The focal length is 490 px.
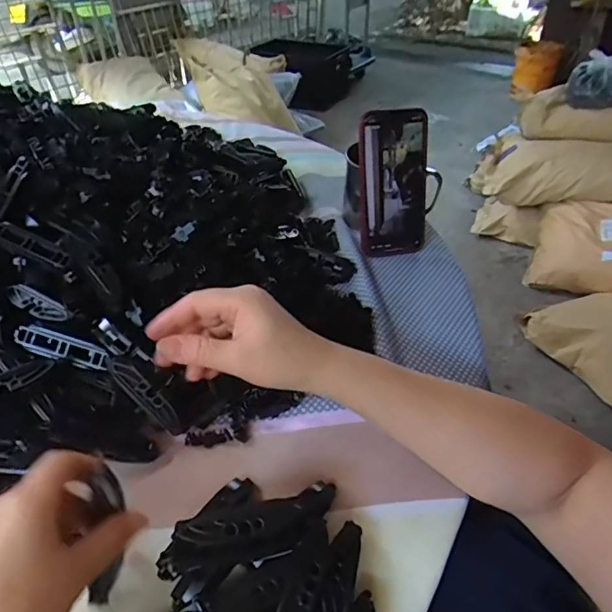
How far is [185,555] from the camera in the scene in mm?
288

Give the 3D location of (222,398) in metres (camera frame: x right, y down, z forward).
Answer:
(-0.069, 0.076, 0.409)

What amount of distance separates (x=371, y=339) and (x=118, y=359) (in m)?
0.226

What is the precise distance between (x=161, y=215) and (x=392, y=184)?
262 mm

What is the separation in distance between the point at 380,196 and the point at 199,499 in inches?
14.76

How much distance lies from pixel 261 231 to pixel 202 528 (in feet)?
1.000

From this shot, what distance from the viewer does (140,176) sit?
0.489 metres

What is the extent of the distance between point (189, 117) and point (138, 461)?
2.484 ft

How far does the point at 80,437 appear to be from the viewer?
36.4cm

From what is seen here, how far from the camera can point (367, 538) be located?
1.095ft

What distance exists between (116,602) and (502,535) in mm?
295

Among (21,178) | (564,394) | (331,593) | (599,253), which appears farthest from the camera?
(599,253)

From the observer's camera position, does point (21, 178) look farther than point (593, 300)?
No

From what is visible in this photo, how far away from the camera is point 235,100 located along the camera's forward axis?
2275 millimetres

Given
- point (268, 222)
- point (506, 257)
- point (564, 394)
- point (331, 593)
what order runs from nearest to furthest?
point (331, 593), point (268, 222), point (564, 394), point (506, 257)

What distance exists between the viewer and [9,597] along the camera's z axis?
0.217m

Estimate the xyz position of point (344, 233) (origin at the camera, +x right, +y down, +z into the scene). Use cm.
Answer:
(4.8, -9.1, 61.9)

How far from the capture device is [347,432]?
0.390 m

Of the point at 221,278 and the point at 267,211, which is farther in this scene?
the point at 267,211

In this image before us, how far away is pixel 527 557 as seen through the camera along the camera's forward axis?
395 mm

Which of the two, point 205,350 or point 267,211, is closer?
point 205,350

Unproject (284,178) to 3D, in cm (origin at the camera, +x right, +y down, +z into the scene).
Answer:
(-3.1, -17.6, 68.7)

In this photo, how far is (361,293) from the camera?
526 millimetres
